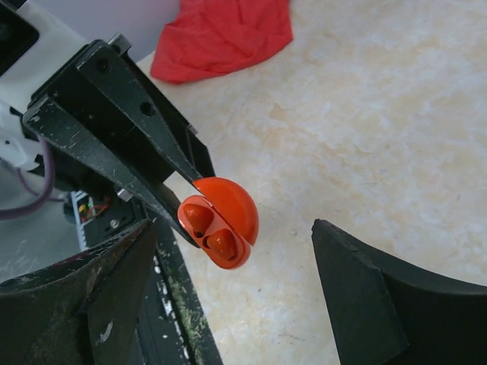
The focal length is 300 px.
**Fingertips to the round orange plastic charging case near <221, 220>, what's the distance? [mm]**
9 millimeters

